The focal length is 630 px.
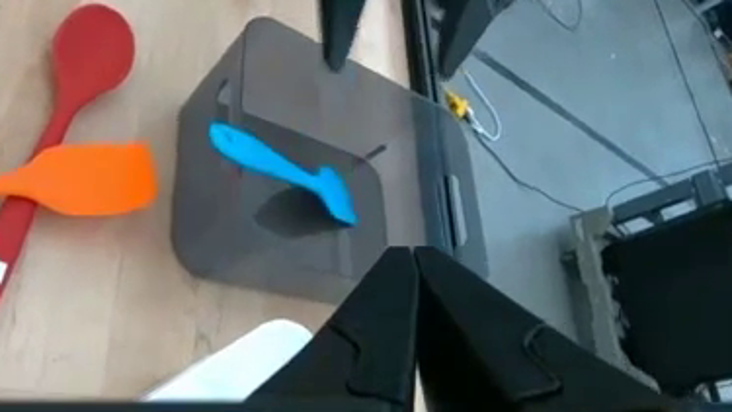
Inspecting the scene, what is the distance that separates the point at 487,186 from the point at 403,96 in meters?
1.955

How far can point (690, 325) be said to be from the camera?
2210mm

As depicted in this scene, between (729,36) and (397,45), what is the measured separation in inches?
228.24

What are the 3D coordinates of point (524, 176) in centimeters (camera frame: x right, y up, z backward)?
(63.9, 12.1, -258.1)

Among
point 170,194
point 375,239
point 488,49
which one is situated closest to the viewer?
point 170,194

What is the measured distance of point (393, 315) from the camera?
0.079 meters

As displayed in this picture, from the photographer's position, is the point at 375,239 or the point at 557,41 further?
the point at 557,41

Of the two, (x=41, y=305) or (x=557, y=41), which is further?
(x=557, y=41)

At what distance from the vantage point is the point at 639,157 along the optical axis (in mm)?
3603

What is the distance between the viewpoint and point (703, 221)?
222.9 cm

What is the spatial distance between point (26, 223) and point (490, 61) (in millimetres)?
2654

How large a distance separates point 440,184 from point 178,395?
0.890 feet

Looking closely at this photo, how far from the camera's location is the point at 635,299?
7.678 feet

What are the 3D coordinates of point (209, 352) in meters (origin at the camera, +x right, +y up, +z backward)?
(-0.086, -0.080, -0.351)

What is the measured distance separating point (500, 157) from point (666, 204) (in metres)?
0.734

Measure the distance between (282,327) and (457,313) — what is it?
21.8 centimetres

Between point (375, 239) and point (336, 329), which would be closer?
point (336, 329)

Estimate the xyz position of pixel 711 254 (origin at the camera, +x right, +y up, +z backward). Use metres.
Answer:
(1.178, -0.164, -2.192)

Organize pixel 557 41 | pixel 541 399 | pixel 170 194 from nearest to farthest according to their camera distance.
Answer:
1. pixel 541 399
2. pixel 170 194
3. pixel 557 41

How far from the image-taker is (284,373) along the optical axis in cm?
6.4

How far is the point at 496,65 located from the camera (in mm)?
2791

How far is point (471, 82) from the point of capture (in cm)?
256.7

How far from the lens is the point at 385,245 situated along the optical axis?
0.485m
